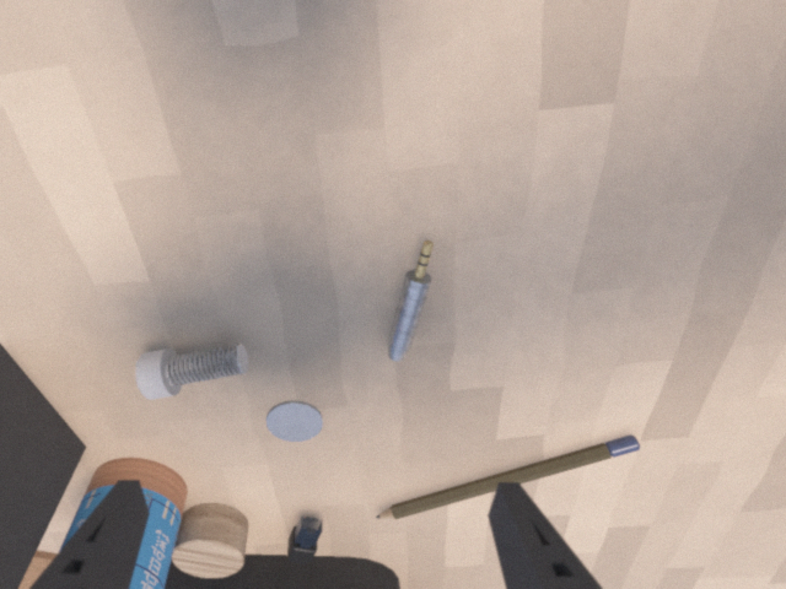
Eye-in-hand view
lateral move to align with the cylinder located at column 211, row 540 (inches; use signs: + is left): +2
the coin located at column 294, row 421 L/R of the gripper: left
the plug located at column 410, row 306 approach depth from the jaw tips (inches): 3
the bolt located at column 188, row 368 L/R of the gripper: left
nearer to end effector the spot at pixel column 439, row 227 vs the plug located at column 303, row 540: spot at pixel column 439, row 227
